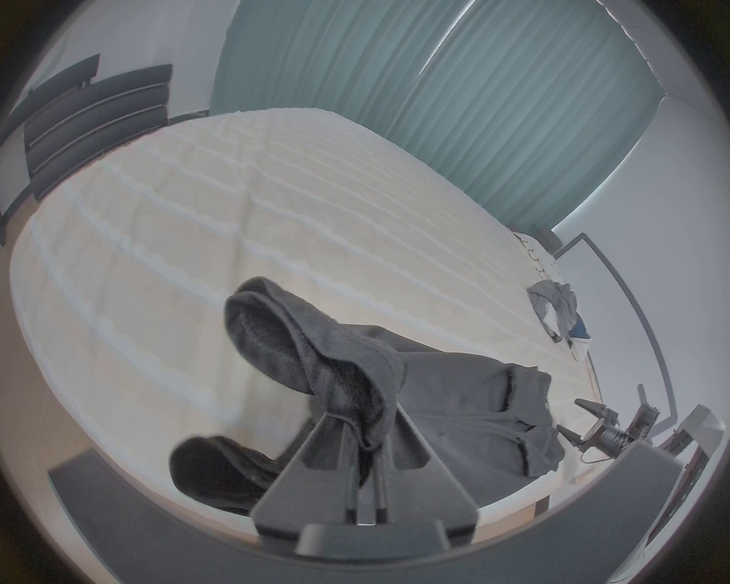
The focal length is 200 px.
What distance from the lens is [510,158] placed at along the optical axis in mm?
1096

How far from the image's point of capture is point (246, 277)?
0.175 m

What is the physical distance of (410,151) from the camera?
1.269 meters

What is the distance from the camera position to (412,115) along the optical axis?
1.079 m

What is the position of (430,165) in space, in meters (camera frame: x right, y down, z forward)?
(0.511, -0.972, 1.310)

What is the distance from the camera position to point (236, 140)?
297 millimetres

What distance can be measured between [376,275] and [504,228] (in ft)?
4.450

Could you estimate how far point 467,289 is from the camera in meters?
0.366

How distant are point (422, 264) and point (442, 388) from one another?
8.28 inches

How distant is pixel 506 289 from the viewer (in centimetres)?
49.4

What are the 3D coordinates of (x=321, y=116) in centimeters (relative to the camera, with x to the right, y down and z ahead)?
(-19.6, -82.3, 72.7)

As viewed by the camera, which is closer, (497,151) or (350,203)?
(350,203)

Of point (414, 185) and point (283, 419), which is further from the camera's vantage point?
point (414, 185)

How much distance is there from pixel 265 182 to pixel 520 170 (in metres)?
1.800

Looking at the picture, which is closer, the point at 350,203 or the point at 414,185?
the point at 350,203

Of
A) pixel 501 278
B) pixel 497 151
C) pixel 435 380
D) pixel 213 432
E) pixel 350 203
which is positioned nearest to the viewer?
pixel 213 432

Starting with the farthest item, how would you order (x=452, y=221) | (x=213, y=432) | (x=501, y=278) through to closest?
1. (x=452, y=221)
2. (x=501, y=278)
3. (x=213, y=432)

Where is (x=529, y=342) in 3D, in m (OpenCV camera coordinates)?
(0.415, 0.125, 0.396)

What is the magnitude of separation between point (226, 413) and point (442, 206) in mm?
732

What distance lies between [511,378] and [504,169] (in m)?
1.658

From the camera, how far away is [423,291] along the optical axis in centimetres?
29.6

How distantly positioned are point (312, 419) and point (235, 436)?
5.8cm

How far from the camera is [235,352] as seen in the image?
13.5 cm
